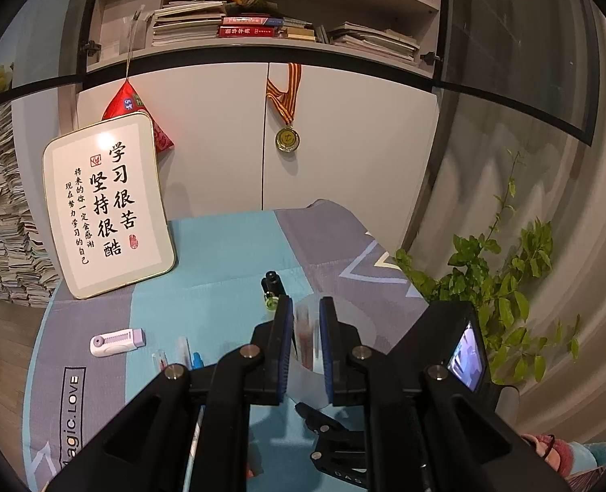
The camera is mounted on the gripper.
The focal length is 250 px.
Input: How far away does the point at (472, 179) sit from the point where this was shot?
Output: Roughly 644 mm from the viewpoint.
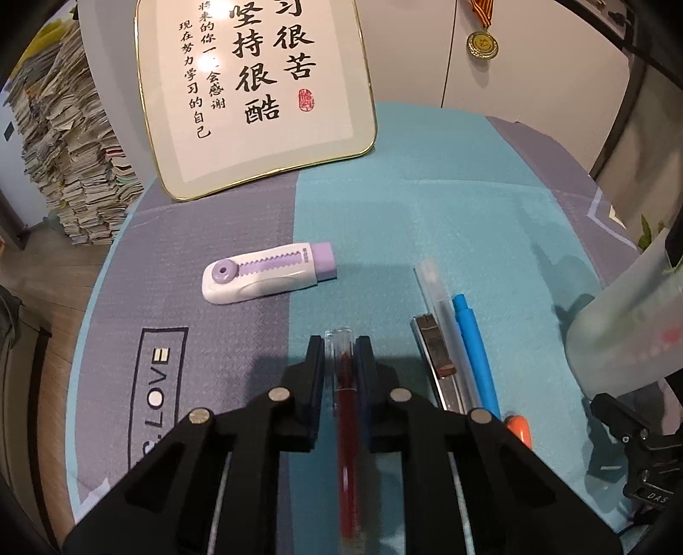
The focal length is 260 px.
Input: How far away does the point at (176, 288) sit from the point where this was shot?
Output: Roughly 146 mm from the viewpoint.
